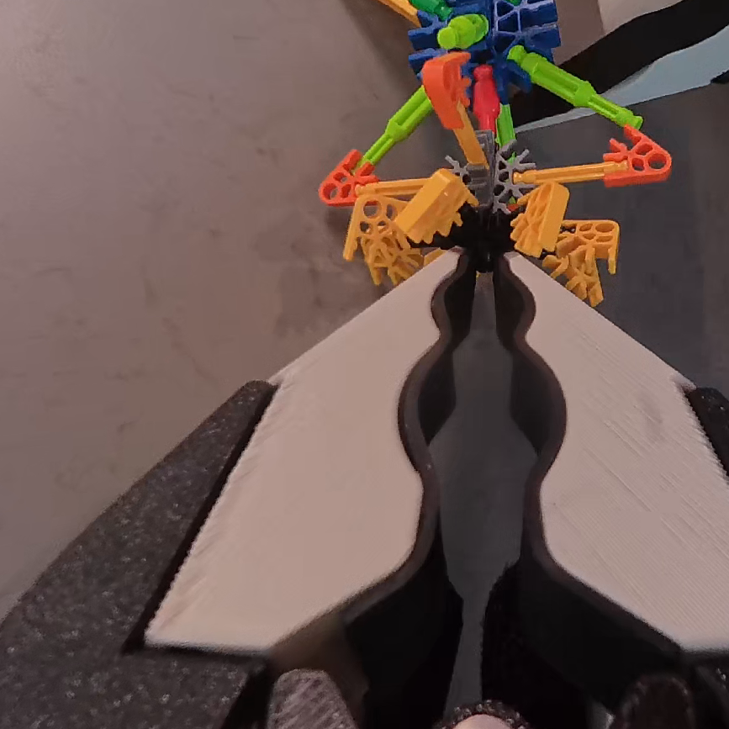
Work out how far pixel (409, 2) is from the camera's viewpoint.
0.174 m.
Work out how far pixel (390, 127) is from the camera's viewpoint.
0.162 m.
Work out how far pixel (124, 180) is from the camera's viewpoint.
0.157 m.
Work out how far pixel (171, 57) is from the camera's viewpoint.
0.168 m.
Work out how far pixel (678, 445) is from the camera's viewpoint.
0.081 m.
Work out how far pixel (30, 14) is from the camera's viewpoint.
0.159 m.
